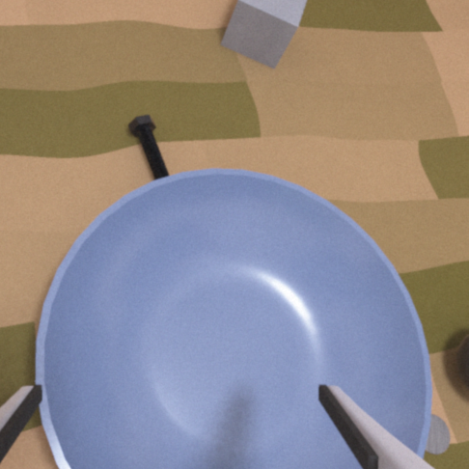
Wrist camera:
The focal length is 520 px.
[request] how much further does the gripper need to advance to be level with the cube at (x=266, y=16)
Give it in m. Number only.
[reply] 0.140
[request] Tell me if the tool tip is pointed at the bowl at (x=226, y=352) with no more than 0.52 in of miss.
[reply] No.
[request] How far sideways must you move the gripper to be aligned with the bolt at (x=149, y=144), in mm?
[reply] left 17
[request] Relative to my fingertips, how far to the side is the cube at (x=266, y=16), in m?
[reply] right 0.047
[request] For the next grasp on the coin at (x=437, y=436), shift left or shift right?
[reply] right
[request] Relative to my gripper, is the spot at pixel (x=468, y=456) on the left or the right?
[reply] right
